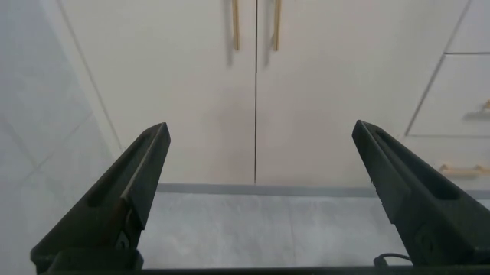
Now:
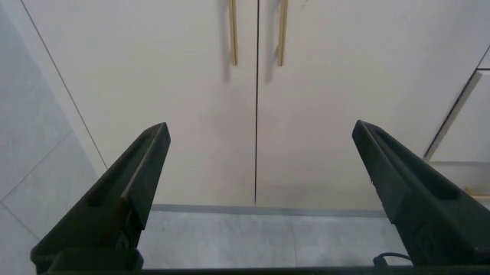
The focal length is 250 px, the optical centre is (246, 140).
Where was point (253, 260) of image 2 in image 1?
[253, 234]
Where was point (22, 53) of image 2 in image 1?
[54, 41]
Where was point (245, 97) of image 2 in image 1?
[245, 80]
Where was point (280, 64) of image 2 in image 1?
[276, 49]
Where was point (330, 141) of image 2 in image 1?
[321, 121]
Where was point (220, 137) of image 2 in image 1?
[224, 117]
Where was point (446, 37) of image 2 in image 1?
[416, 26]
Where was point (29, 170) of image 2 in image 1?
[58, 143]
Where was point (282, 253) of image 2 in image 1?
[280, 229]
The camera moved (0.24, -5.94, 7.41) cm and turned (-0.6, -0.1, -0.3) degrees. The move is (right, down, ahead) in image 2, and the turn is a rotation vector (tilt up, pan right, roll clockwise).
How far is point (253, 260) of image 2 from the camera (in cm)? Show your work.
Same point in image 1: (253, 234)
Lens distortion: small
With the camera's turn undone = (253, 234) rotated by (0.6, 0.1, 0.3) degrees = (253, 231)
Parallax in y = 231 - 260 = -29 px
Pixels from centre = 231 - 140 = 91 px
Depth = (focal length × move down - pixels from centre × move ahead) / parallax = (250 × (-5.94) - 91 × 7.41) / (-29) = (-1485 - 674.31) / (-29) = -2159.31 / (-29) = 74.5 cm
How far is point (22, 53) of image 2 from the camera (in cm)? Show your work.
Same point in image 1: (54, 41)
Lens distortion: too large to triangulate
Estimated depth ≈ 45.4 cm
